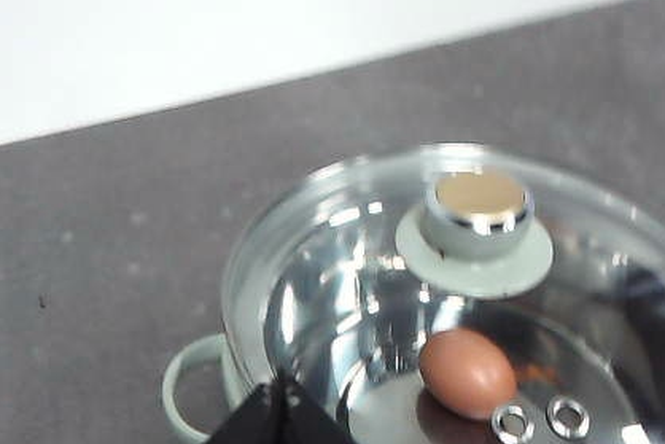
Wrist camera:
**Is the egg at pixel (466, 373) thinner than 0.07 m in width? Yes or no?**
yes

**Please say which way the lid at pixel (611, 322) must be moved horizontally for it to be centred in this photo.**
left

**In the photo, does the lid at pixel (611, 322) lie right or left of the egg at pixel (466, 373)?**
right

